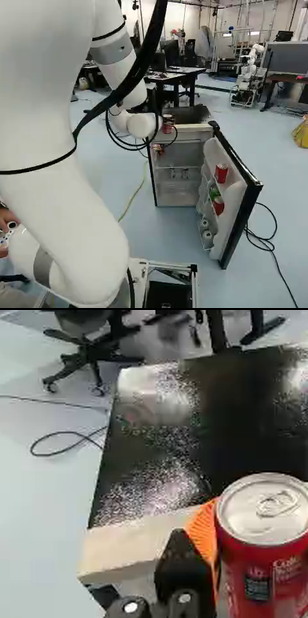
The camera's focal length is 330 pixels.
The distance from the camera to pixel (10, 504) is 1.7 m.
In camera coordinates, pixel (1, 318) has a depth of 4.1 m.
From the lens, pixel (80, 502) is about 1.6 m away.
The estimated depth of pixel (71, 348) from the camera is 3.1 m.
Of pixel (140, 467) and pixel (178, 506), the camera is farther from pixel (140, 467).
Pixel (15, 582) is at a depth of 1.4 m.
From pixel (178, 506) to pixel (80, 502) it is 1.3 m.
